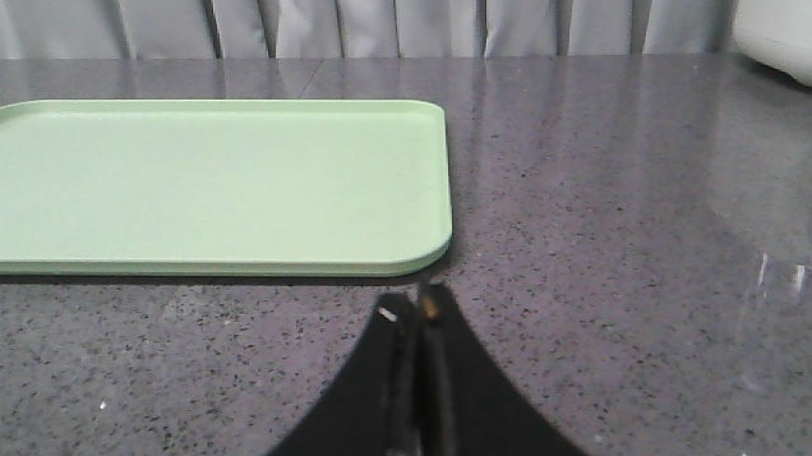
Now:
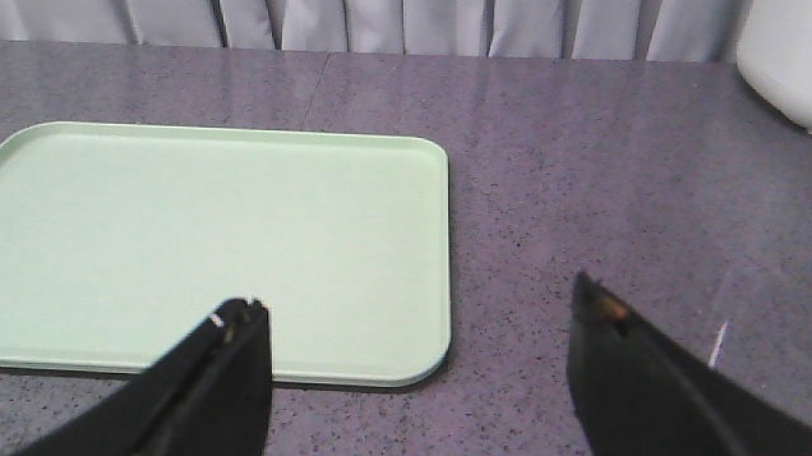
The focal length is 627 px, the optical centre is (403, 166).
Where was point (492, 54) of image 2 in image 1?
[487, 54]
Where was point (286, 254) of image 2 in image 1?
[273, 187]
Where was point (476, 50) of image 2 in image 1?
[472, 51]
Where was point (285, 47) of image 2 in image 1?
[279, 55]
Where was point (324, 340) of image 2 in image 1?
[313, 246]
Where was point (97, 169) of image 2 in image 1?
[78, 135]
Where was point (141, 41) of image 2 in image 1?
[134, 55]
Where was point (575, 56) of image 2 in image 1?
[571, 53]
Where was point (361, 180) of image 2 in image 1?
[355, 136]
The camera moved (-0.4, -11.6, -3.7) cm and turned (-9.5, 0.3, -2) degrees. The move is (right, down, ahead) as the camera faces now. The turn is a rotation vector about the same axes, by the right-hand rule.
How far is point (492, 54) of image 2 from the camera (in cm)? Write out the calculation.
In image 1: (487, 54)
Lens distortion: small
Without the rotation = (487, 54) rotated by (9.5, -0.3, 2) degrees = (493, -54)
Disparity in y = -54 − 54 = -108 px
Pixels from centre = -54 − 166 = -220 px
Depth = (focal length × move down − pixels from centre × move ahead) / disparity = (627 × (-11.6) − (-220) × (-3.7)) / (-108) = (-7273.2 − 814) / (-108) = -8087.2 / (-108) = 74.9 cm
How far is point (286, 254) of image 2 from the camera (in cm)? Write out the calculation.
In image 1: (273, 187)
Lens distortion: small
Without the rotation = (273, 187) rotated by (9.5, -0.3, 2) degrees = (270, 78)
Disparity in y = 78 − 254 = -176 px
Pixels from centre = 78 − 166 = -88 px
Depth = (focal length × move down − pixels from centre × move ahead) / disparity = (627 × (-11.6) − (-88) × (-3.7)) / (-176) = (-7273.2 − 325.6) / (-176) = -7598.8 / (-176) = 43.2 cm
